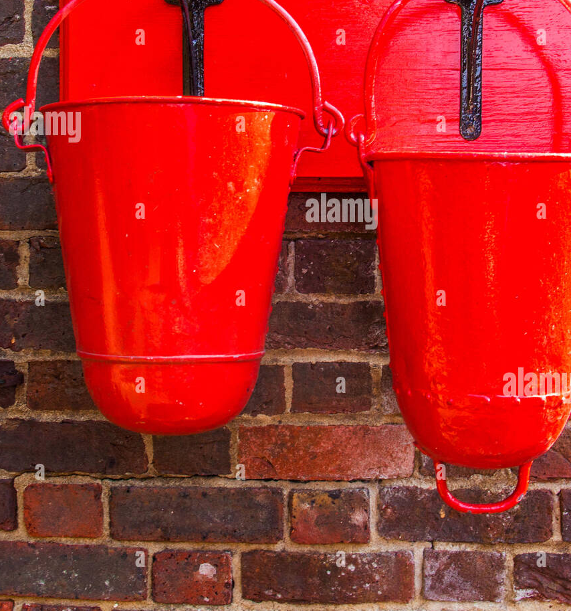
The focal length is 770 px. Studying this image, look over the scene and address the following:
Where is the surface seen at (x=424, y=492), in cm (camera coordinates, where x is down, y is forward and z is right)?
(28, 115, 21)

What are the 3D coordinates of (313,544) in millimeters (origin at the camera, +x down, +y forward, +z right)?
(350, 1166, 42)

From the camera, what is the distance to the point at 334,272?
1.14m

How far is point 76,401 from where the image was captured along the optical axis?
3.91 feet

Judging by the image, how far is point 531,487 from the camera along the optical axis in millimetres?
1132

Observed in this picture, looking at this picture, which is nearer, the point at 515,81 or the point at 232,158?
the point at 232,158

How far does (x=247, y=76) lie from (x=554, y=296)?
0.53 m

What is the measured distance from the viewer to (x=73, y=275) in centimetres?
97

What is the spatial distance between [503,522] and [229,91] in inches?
29.3

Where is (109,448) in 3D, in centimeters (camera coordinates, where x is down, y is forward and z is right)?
(21, 119, -26)

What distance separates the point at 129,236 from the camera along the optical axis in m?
0.90

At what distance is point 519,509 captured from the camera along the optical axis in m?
1.14

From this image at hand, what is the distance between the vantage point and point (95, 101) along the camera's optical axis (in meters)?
0.87

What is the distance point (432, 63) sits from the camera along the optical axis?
106cm

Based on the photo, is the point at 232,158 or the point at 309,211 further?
the point at 309,211

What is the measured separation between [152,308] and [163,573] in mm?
483

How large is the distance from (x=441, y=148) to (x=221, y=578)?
70 centimetres

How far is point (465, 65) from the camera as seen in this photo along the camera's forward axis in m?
1.04

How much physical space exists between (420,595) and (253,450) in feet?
1.07

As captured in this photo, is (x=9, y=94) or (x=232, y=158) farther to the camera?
(x=9, y=94)

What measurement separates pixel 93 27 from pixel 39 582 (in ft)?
2.68
